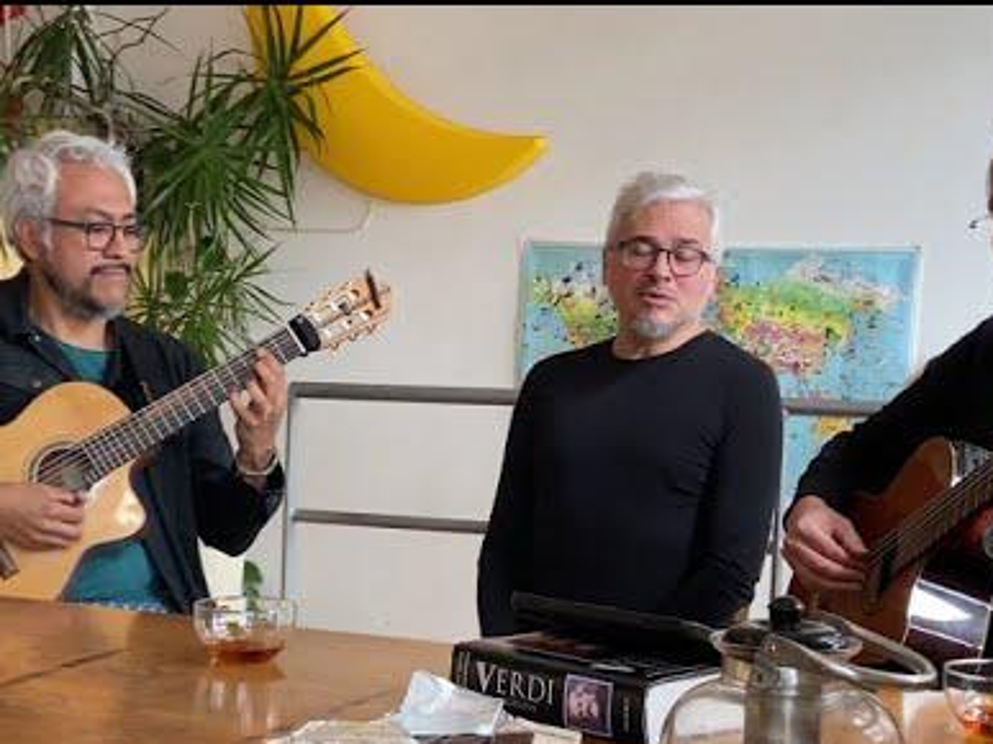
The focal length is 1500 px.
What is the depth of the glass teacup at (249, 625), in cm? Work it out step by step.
Endpoints: (192, 627), (294, 627)
True size ≈ 12.4 cm
Size in the image = 294 - 192 = 102 px
Distance from the camera = focal length · true size / size in the image = 1500 · 12.4 / 102 = 182.4 cm
